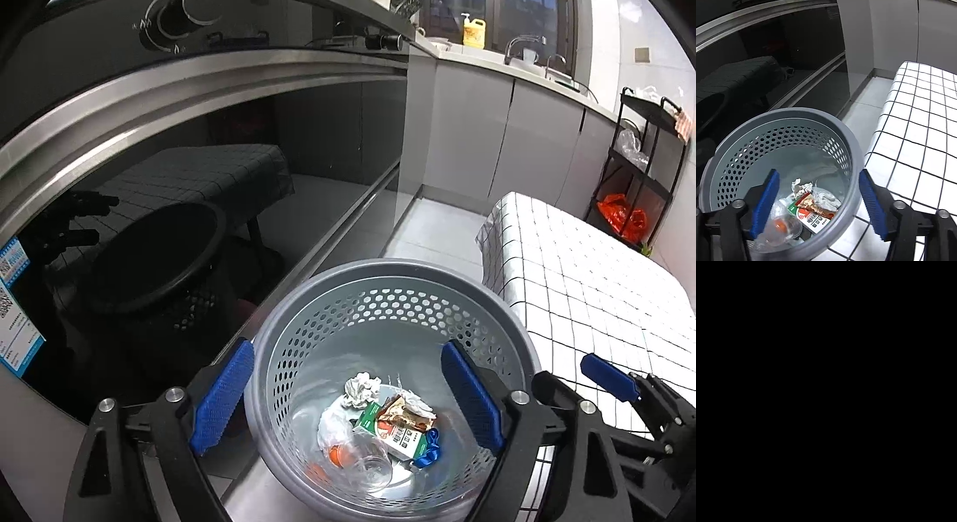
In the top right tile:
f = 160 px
Q1. Estimate depth: the crumpled paper at x=801, y=187. Measure in centimeters.
A1. Roughly 41.6 cm

Q2. Depth of the black oven door at x=740, y=67 from the viewer? Measure in centimeters.
A2. Roughly 31.9 cm

Q3. Which is further off, the white checked cloth at x=947, y=140 or the spot at pixel x=912, y=40?
A3. The spot at pixel x=912, y=40

Q4. Which is more close to camera, the spot at pixel x=698, y=93 or the spot at pixel x=748, y=201?
A4. The spot at pixel x=748, y=201

Q5. Is it the grey bin at x=842, y=127 or the spot at pixel x=843, y=0 that's closer to the camera?
A5. The grey bin at x=842, y=127

Q6. If I'm looking through this camera, how far away is the spot at pixel x=740, y=176? Measure in centimeters.
A6. Roughly 29.5 cm

Q7. I want to know how far the spot at pixel x=701, y=122 is from the camera. Measure in centimeters.
A7. Roughly 26.9 cm

Q8. I want to know how far the spot at pixel x=713, y=133 is from the camera. Measure in centimeters.
A8. Roughly 30.3 cm

